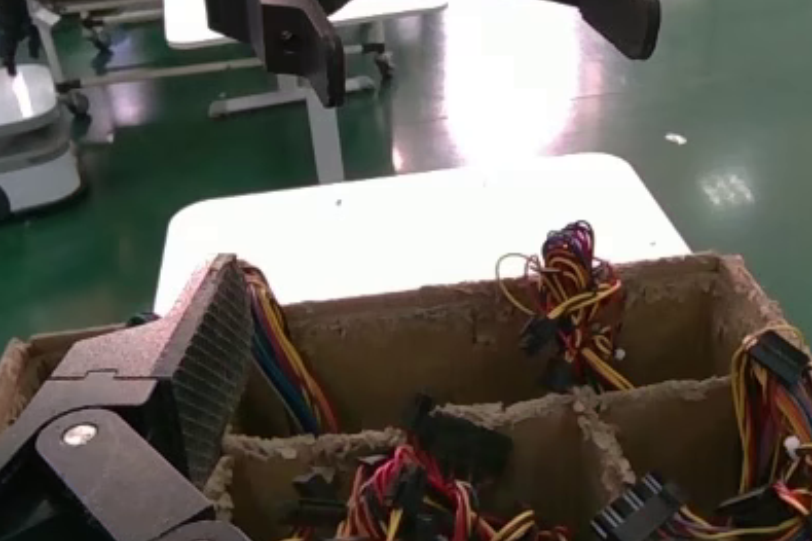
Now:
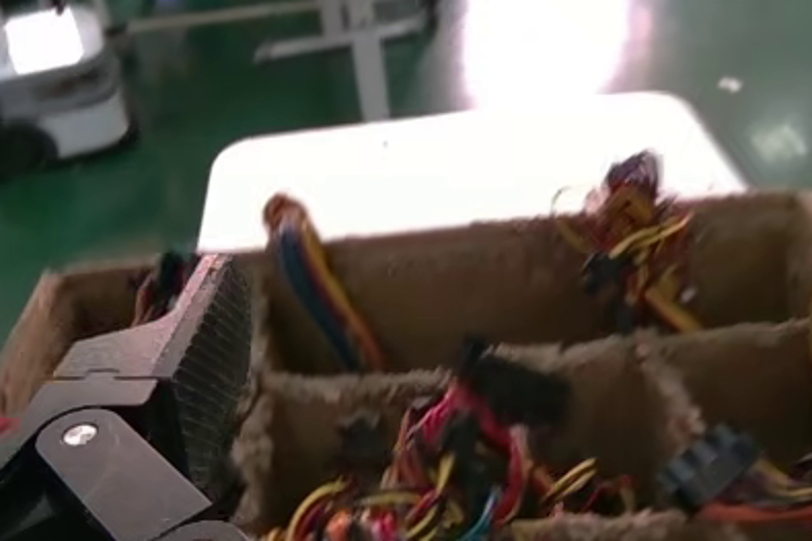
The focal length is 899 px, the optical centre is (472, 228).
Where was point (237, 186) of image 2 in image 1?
[192, 248]
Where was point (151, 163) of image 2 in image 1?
[103, 220]
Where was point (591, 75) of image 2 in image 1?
[538, 133]
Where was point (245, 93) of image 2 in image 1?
[200, 148]
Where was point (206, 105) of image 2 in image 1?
[160, 161]
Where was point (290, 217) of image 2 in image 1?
[249, 281]
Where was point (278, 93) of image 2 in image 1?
[233, 147]
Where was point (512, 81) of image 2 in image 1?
[465, 135]
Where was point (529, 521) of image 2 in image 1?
out of view
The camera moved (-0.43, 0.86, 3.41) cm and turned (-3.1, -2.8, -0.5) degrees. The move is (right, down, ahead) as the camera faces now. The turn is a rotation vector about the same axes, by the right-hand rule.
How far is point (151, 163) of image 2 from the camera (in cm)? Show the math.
Match in image 1: (103, 220)
Lens distortion: small
Corrected for the turn = (103, 220) rotated by (3.1, 2.8, 0.5) degrees = (153, 169)
Parallax in y = 169 - 163 = 6 px, too small to triangulate
Estimated depth ≈ 263.7 cm
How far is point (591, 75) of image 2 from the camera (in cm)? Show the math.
Match in image 1: (538, 133)
Lens distortion: small
Corrected for the turn = (538, 133) rotated by (3.1, 2.8, 0.5) degrees = (584, 84)
Parallax in y = 84 - 75 = 9 px, too small to triangulate
Estimated depth ≈ 294.2 cm
